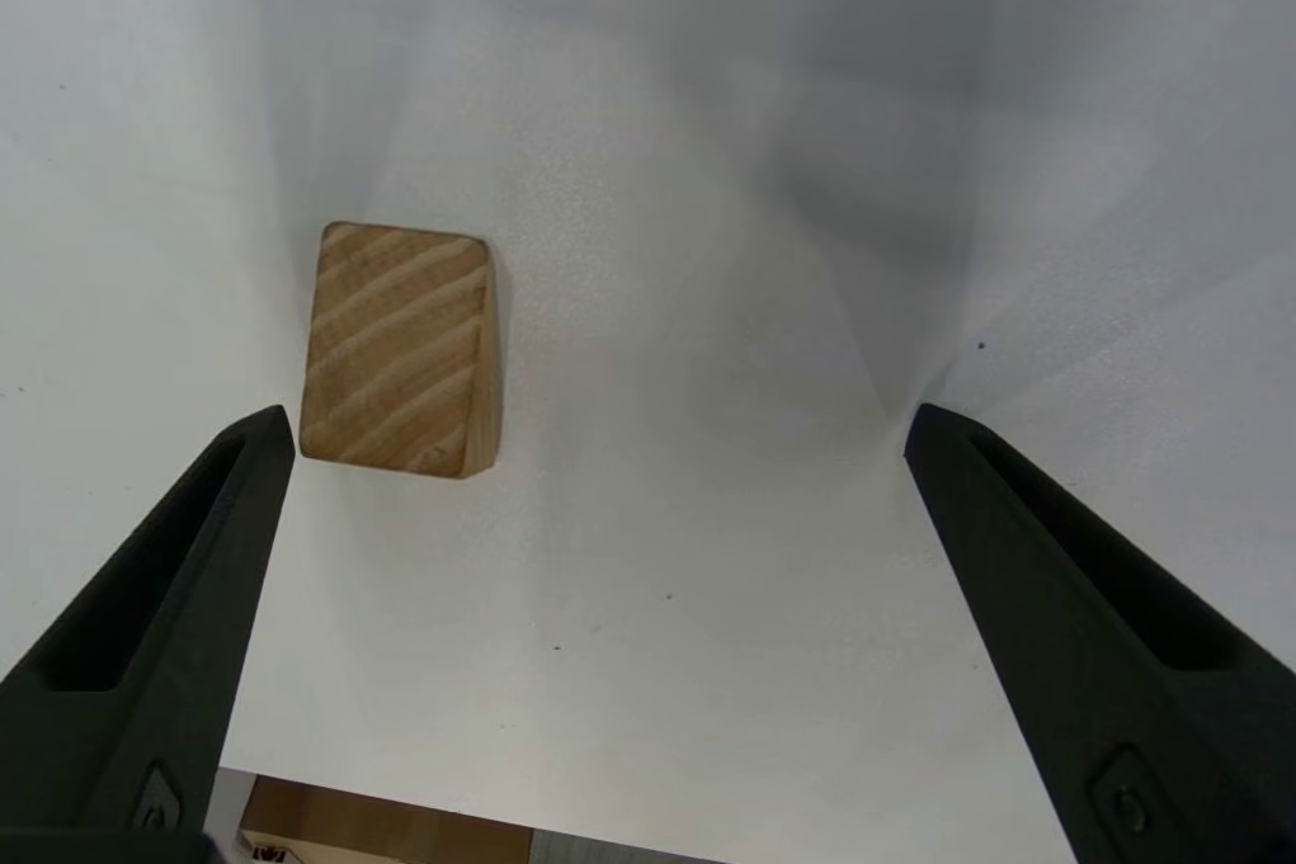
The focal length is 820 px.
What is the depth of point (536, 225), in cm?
11.5
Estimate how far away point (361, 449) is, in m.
0.121
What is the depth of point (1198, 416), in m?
0.119
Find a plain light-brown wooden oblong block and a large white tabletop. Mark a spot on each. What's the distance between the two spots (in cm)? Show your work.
Plain light-brown wooden oblong block: at (397, 350), depth ~ 11.9 cm
Large white tabletop: at (716, 634), depth ~ 18.6 cm
Difference in the image plane ~ 8.1 cm
Depth difference = 18.6 - 11.9 = 6.7 cm
Distance = sqrt(difference in the image plane**2 + depth difference**2) = sqrt(8.1**2 + 6.7**2) = 10.5 cm
